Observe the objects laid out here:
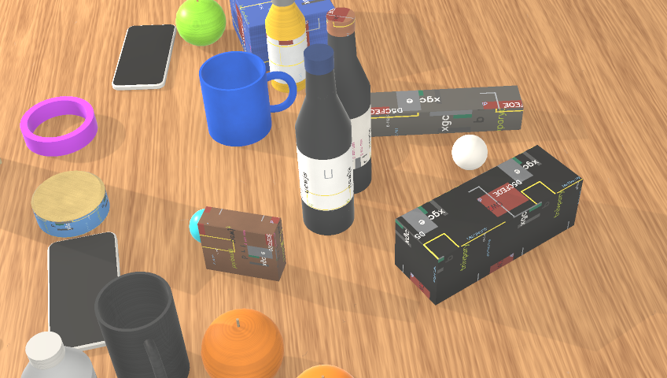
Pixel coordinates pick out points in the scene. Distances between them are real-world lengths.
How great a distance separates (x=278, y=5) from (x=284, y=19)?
2.0 centimetres

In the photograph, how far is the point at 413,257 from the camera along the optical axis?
956mm

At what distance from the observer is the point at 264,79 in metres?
1.126

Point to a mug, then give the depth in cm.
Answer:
[241,105], 111.7 cm

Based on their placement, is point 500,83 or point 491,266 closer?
point 491,266

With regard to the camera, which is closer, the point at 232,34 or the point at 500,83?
the point at 500,83

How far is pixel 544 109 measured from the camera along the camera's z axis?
3.904 feet

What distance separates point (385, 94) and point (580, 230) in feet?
0.992

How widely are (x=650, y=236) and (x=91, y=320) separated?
61.6cm

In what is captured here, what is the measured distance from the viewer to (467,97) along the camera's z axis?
1154mm

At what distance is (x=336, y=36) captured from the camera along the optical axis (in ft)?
3.122

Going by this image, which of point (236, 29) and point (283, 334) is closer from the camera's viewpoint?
point (283, 334)

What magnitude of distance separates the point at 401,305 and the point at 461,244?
96mm

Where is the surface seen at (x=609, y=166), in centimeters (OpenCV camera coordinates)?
(33.4, -2.7, 110.5)

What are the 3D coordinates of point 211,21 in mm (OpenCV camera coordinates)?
(-171, -236, 1285)

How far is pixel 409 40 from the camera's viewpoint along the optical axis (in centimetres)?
131.6

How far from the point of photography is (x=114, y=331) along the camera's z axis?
2.672ft

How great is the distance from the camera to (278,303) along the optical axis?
970 mm
